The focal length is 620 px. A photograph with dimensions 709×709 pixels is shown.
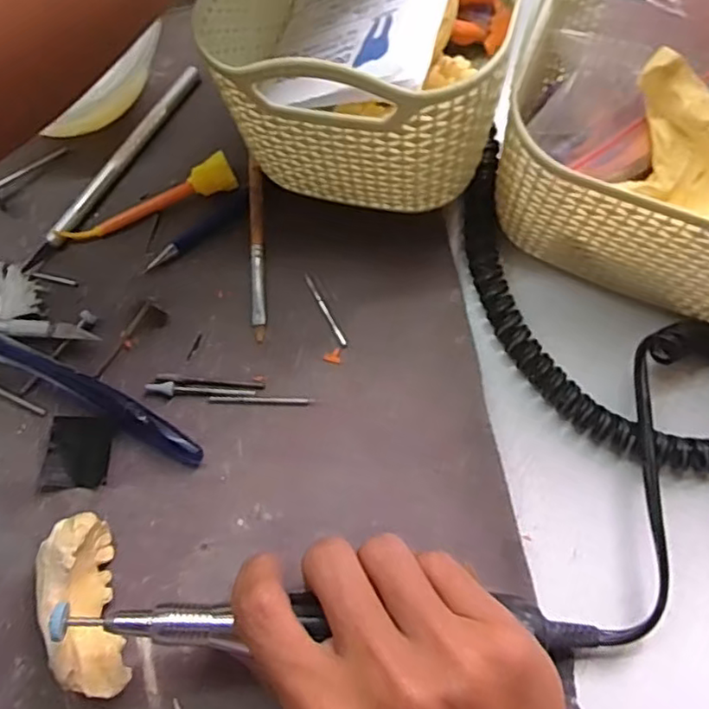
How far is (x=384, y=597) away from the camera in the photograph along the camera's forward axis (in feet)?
0.69

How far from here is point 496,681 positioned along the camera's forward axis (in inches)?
7.68

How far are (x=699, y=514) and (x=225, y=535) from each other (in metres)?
0.20

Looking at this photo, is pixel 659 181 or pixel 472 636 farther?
pixel 659 181

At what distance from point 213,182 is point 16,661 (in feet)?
0.74

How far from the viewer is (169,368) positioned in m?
0.28

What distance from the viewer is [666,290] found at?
0.26 m

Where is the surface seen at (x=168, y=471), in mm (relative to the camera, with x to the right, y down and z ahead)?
(-82, 51, 271)

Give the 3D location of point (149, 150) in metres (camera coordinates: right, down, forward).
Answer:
(-0.106, -0.105, 0.315)

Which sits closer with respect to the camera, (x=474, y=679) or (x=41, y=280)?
(x=474, y=679)

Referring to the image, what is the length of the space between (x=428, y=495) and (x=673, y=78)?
18.7 centimetres

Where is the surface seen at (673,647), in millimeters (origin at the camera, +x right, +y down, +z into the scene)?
(127, 117, 254)

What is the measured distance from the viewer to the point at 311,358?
0.28m

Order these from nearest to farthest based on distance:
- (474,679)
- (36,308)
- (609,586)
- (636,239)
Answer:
(474,679)
(636,239)
(609,586)
(36,308)

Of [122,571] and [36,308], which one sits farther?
[36,308]

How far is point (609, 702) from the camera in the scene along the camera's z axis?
24.7 centimetres

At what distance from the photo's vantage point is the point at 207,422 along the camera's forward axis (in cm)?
27.7

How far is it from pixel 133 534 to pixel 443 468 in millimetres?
136

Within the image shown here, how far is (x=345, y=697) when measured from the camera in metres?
0.19

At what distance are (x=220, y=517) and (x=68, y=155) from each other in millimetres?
201

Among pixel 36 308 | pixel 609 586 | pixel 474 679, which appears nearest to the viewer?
pixel 474 679

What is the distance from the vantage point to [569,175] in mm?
217

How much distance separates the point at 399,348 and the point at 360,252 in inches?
2.01
